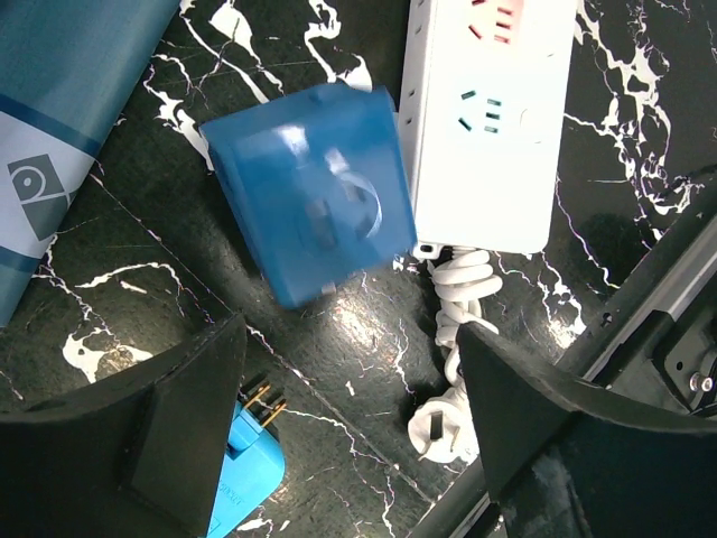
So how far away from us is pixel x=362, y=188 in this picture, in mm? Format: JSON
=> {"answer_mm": 150}
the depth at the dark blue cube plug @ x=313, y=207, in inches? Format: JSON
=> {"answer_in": 5.8}
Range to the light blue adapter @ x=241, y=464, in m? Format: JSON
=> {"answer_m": 0.196}
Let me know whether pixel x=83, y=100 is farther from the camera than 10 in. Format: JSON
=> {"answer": false}
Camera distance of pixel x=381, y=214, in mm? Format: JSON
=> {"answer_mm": 155}
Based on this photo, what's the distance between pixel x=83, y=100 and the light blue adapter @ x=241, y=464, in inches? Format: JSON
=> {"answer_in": 6.5}
